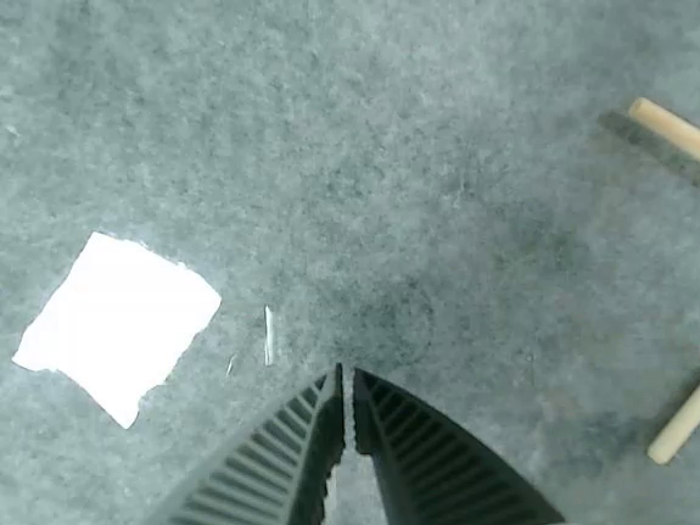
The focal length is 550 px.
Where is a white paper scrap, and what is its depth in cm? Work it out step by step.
Pixel: (116, 323)
Opposite edges: (76, 384), (164, 258)
Apparent size = sqrt((164 - 76)**2 + (384 - 258)**2) = 154 px
True size ~ 3.9 cm
Distance from the camera = focal length * true size / apparent size = 550 * 3.9 / 154 = 13.9 cm
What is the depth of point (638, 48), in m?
0.134
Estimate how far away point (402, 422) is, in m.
0.106
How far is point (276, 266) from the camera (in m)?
0.136
